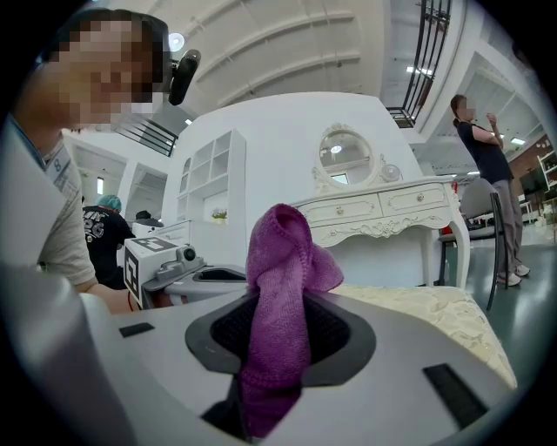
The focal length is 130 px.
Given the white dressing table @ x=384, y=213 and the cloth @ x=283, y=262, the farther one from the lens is the white dressing table.
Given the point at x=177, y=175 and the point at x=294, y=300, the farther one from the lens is the point at x=177, y=175.
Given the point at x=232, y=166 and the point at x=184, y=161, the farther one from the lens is the point at x=184, y=161.
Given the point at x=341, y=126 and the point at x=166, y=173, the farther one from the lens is the point at x=166, y=173.
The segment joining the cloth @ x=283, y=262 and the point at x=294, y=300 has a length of 3 centimeters.
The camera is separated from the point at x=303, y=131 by 119 centimeters.
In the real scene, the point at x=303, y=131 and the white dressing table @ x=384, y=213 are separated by 117 centimeters, point to point.
